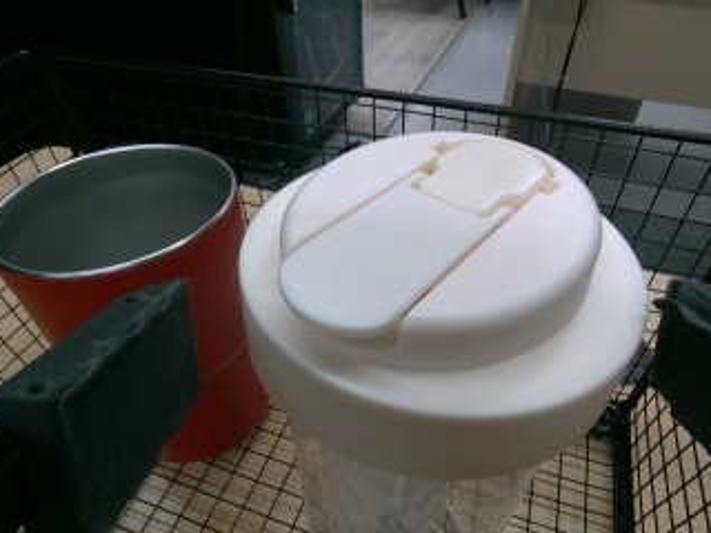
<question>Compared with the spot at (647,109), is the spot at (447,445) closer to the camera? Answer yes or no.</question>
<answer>Yes.</answer>
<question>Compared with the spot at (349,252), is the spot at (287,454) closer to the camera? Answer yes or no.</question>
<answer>No.</answer>
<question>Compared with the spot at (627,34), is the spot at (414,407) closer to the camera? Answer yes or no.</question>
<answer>Yes.</answer>
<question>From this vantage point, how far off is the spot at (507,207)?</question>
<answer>9.5 cm.</answer>
